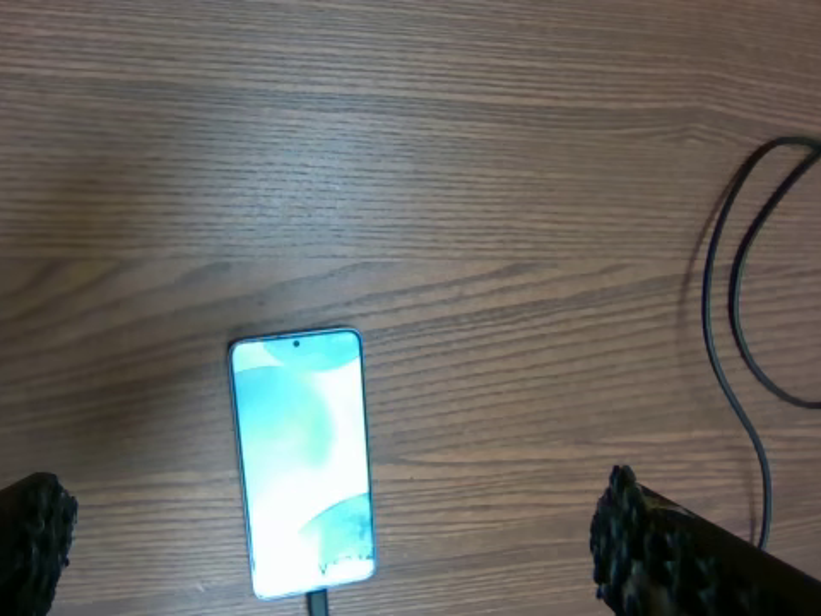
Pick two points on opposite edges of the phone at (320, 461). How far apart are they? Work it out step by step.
Actual size ~ 7.3 cm
Edge pixels: (241, 468), (367, 458)
Size in the image = sqrt((367 - 241)**2 + (468 - 458)**2) = 126 px
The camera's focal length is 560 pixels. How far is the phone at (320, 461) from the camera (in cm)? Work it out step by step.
Distance from the camera = focal length * actual size / size in the image = 560 * 7.3 / 126 = 32.4 cm
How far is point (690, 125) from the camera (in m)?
0.360
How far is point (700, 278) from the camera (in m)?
0.378
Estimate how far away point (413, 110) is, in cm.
31.4
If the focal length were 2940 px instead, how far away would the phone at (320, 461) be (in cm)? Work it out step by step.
Distance from the camera = focal length * actual size / size in the image = 2940 * 7.3 / 126 = 170.3 cm
